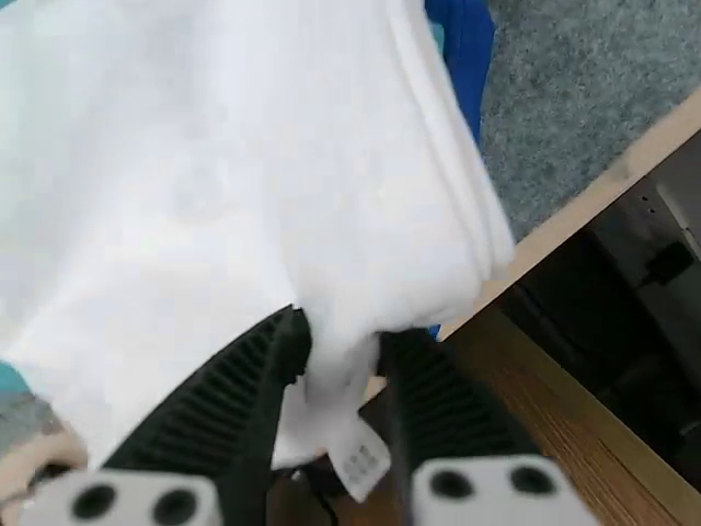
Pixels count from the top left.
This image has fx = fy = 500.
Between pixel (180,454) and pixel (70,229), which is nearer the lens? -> Pixel (180,454).
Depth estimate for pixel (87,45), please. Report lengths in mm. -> 174 mm.
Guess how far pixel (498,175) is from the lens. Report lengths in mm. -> 243 mm.
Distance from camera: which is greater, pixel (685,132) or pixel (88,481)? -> Pixel (685,132).
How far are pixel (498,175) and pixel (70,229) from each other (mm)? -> 190 mm.
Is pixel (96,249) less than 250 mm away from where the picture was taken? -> Yes.
